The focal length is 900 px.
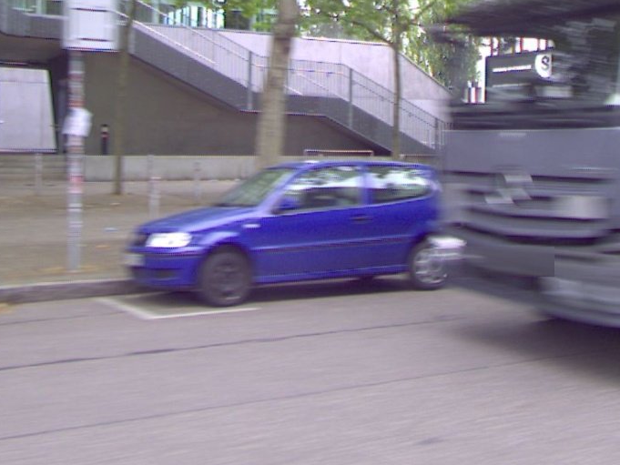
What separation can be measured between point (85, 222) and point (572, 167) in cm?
925

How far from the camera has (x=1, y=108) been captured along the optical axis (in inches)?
1382

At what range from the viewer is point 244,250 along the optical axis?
9041mm

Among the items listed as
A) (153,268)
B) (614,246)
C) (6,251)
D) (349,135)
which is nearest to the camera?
(614,246)

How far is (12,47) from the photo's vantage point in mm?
28703

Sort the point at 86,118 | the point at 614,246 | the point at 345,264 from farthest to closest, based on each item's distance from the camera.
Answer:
the point at 86,118 > the point at 345,264 > the point at 614,246

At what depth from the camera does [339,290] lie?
936 centimetres

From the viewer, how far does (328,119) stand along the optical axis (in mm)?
29887

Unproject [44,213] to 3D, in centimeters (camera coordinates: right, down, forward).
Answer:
(-444, -32, 1500)

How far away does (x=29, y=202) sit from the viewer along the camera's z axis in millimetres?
16647

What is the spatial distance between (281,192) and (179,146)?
2008cm

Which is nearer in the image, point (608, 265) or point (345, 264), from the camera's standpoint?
point (608, 265)

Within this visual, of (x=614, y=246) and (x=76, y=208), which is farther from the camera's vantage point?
(x=76, y=208)

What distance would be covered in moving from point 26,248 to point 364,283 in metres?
4.50

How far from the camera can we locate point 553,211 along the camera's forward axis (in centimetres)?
673

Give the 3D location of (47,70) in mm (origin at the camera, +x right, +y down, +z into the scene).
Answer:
(-8696, -5151, 29222)

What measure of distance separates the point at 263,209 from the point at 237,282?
2.44 ft

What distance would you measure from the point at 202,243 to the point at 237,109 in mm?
20044

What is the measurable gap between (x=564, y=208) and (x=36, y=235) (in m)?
8.17

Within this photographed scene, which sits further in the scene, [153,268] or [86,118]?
[86,118]

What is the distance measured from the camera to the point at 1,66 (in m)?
35.0

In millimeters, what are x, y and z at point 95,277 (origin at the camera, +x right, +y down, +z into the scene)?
(-2425, 471, 10178)

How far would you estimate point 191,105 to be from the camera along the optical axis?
2794 cm
